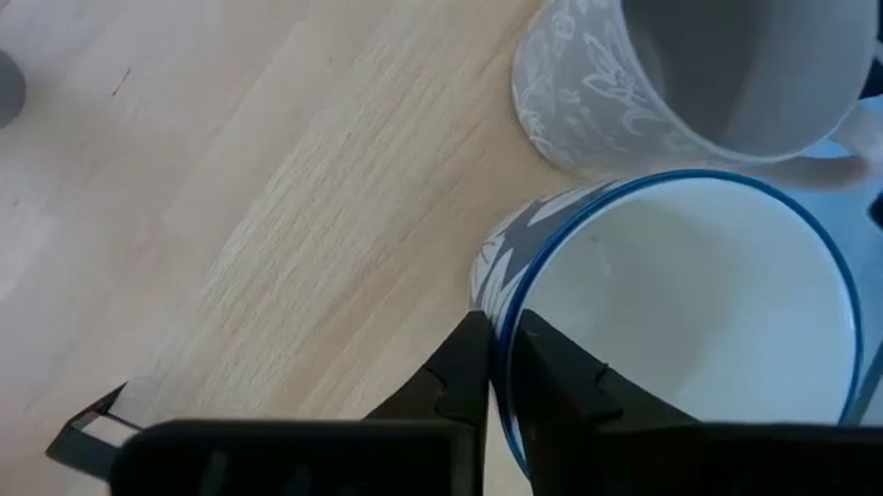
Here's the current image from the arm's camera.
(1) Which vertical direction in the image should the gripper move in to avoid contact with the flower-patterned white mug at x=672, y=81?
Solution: Down
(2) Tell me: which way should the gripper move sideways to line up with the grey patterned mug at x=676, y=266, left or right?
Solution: Right
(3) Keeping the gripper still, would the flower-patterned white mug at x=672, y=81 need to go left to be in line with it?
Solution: Yes
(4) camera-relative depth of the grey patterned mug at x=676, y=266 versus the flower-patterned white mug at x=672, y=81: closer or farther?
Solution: Closer
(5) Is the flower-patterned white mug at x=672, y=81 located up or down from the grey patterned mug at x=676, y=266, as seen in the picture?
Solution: Up
